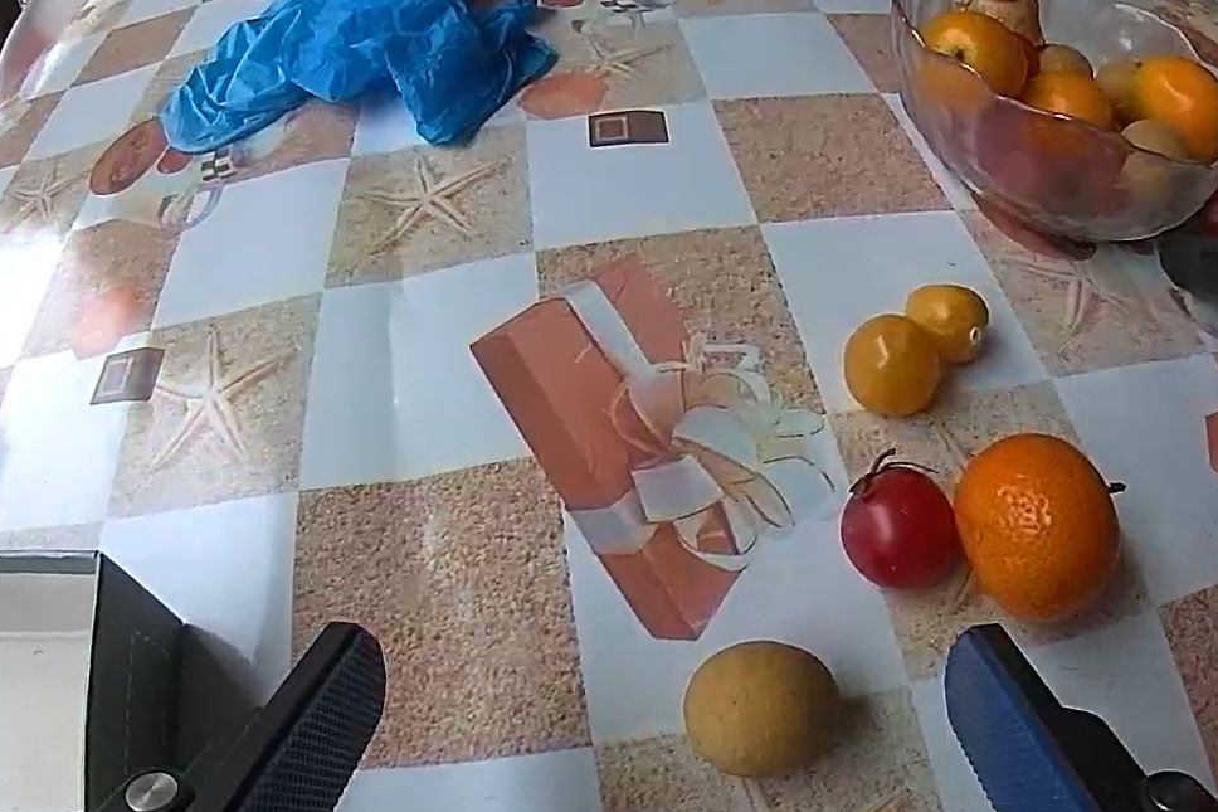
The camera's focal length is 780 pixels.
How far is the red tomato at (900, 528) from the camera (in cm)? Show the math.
True size ≈ 2.3 cm
Edges: (858, 571), (941, 489)
Size in the image = √((941 − 858)² + (571 − 489)²) = 117 px
Depth = focal length × true size ÷ size in the image = 780 × 2.3 ÷ 117 = 15.3 cm
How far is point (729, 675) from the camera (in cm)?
12.3
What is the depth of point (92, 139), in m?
0.26
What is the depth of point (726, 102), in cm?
25.0
